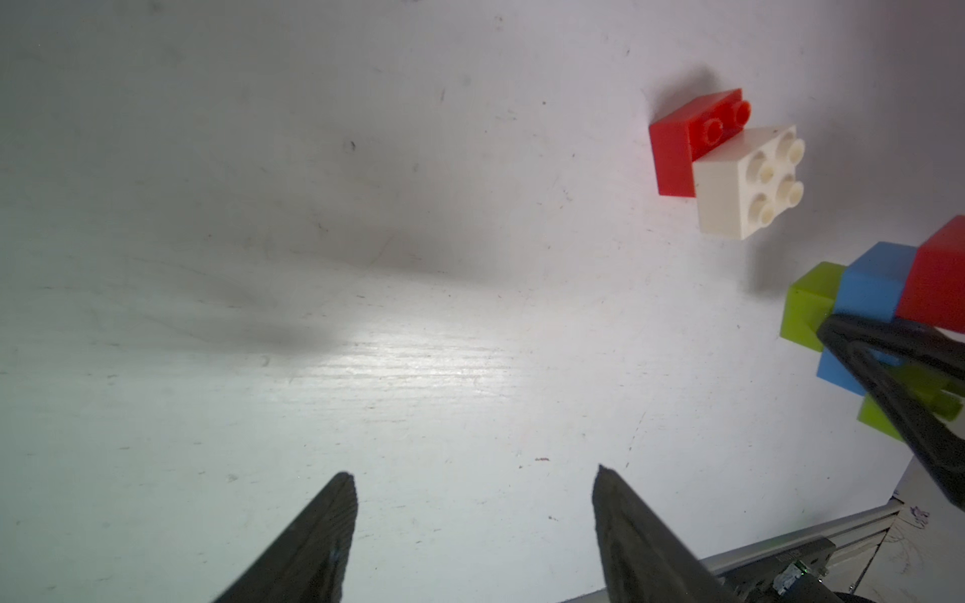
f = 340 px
The side of the gripper that the white lego brick at (749, 187) is on is the right.
Seen from the wrist camera, the lime-green brick at (809, 304) is offset from the fingertips by 18 cm right.
The up/down move of the end effector in its own frame that lines it up with the white lego brick at (749, 187) is 6 cm up.
Along the tool axis, the lime-green brick at (809, 304) sits beyond the tool tip by 10 cm.
